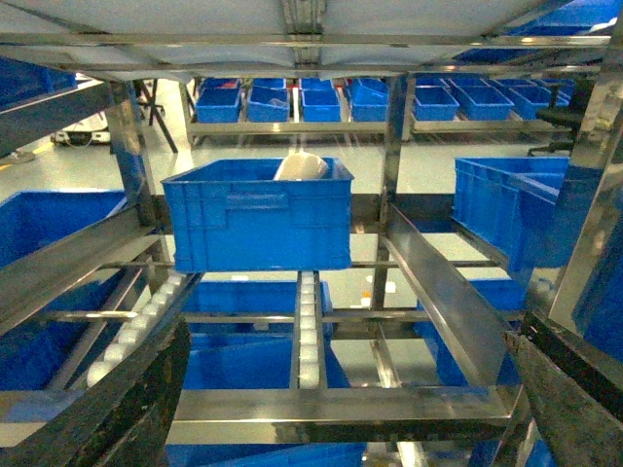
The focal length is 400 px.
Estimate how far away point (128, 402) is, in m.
0.072
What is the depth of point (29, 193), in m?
1.097
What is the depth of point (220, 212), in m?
0.648
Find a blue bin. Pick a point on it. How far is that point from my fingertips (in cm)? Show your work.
Where the fingertips would meet: pixel (356, 332), depth ≈ 10.0 cm
Blue bin: pixel (238, 219), depth ≈ 65.4 cm
Ahead = object depth − fingertip depth = 65.4 − 10.0 = 55.4 cm
Right of the fingertips ≈ -14.6 cm
Down from the fingertips ≈ -6.2 cm
Straight-line distance = √(ahead² + right² + down²) = √(55.4² + (-14.6)² + (-6.2)²) = 57.6 cm
